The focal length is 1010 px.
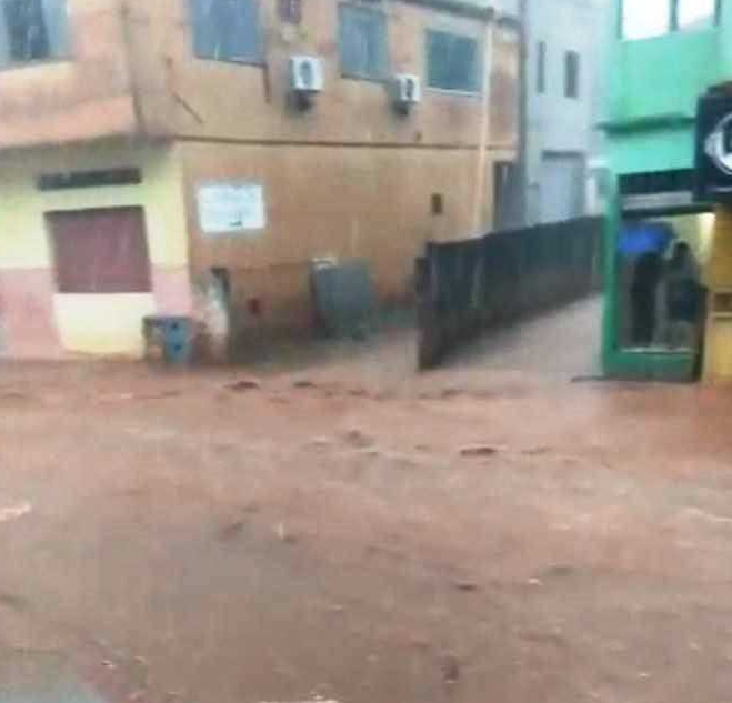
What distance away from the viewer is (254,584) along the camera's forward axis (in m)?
5.95

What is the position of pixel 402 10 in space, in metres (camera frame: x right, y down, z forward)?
(0.66, -6.17, 18.26)

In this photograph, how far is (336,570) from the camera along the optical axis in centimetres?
607

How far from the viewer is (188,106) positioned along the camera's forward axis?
45.6 ft

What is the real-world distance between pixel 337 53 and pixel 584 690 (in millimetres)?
13866

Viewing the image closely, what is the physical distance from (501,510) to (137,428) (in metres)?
4.70

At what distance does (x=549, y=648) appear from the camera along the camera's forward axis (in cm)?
495

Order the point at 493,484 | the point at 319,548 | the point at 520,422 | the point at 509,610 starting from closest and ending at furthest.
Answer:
the point at 509,610
the point at 319,548
the point at 493,484
the point at 520,422

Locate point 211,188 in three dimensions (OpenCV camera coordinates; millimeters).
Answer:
(-2209, -2336, 14430)

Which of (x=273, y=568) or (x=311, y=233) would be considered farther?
(x=311, y=233)

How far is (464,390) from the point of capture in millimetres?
11399

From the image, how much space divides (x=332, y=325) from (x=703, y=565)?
10.9 m

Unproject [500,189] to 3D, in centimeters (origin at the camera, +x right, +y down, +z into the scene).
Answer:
(287, -346, 2155)

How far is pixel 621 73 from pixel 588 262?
938 cm

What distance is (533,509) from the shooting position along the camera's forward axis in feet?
23.0

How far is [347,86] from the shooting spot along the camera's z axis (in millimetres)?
16973

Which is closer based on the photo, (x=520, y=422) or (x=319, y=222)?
(x=520, y=422)

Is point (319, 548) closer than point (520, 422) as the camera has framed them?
Yes

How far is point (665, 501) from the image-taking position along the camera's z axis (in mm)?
6993

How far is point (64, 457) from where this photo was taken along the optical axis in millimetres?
9215

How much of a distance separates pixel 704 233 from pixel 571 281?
8.88m

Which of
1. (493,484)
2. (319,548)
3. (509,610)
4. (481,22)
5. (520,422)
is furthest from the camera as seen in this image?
(481,22)

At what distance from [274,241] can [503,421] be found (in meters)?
6.88
